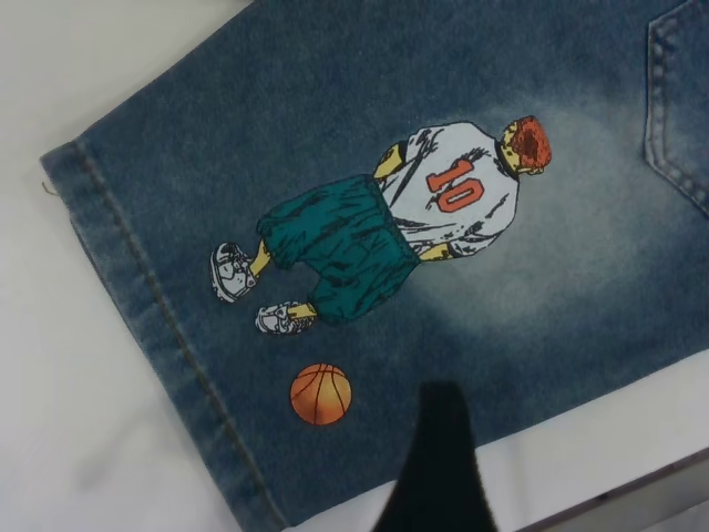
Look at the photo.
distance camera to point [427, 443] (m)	0.105
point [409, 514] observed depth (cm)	8.4
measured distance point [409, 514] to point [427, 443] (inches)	0.8
